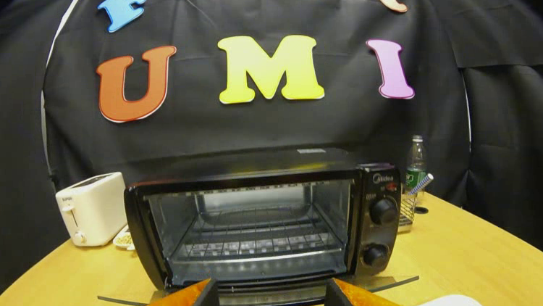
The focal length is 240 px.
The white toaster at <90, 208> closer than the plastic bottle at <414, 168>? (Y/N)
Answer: Y
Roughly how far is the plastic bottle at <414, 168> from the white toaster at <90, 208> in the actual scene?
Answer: As the crow flies, the plastic bottle at <414, 168> to the white toaster at <90, 208> is 32.4 inches.
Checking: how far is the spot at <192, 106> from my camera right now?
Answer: From the viewpoint of this photo, the spot at <192, 106> is 27.9 inches away.
